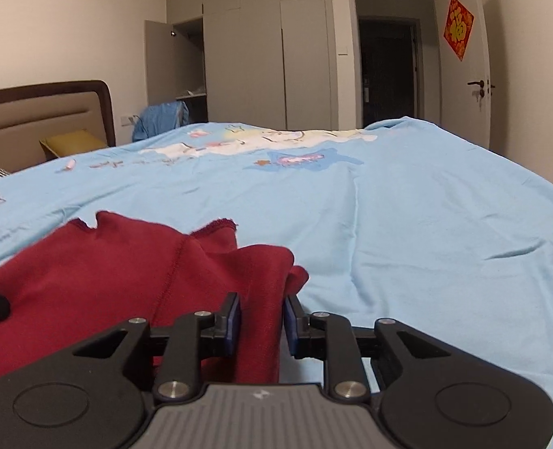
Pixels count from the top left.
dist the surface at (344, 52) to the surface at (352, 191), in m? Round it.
2.53 m

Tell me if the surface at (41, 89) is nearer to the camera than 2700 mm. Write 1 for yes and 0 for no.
1

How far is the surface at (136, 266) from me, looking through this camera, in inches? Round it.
6 in

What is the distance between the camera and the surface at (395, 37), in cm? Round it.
344 cm

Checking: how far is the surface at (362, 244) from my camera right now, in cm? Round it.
30 cm

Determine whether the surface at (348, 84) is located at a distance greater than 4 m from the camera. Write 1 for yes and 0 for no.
0

